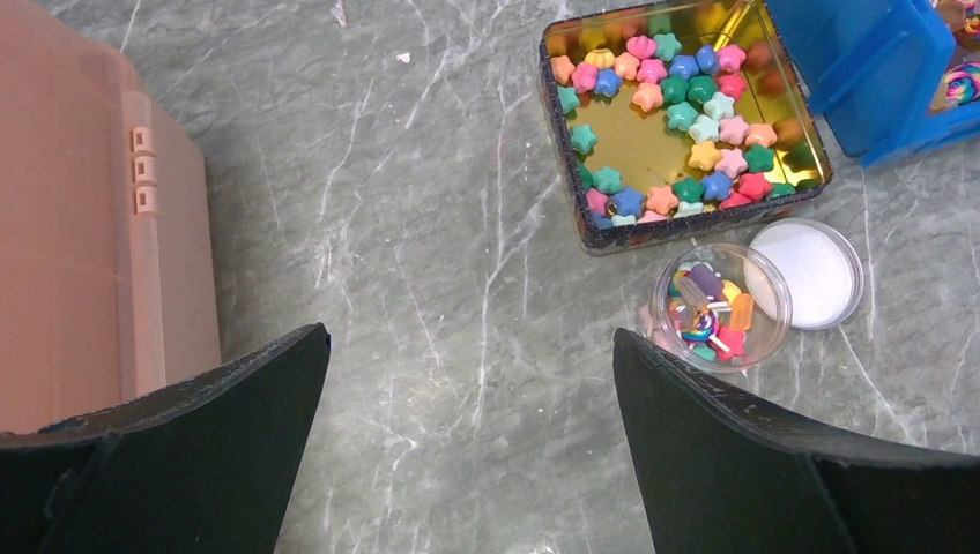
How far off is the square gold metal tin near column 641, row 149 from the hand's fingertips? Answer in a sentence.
Measured from the fingertips, the square gold metal tin is 305 millimetres away.

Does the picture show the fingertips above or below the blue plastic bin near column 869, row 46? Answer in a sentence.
The fingertips appear below the blue plastic bin near column 869, row 46 in the picture.

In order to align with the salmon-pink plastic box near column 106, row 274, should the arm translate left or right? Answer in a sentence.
From the hand's current position, the salmon-pink plastic box is to the left.

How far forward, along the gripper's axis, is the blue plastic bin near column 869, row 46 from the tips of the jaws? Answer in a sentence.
Along where the gripper points, the separation between its tips and the blue plastic bin is 252 millimetres.

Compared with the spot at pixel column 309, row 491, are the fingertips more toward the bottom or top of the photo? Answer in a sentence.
The fingertips are nearer the top of the photo than the spot at pixel column 309, row 491.

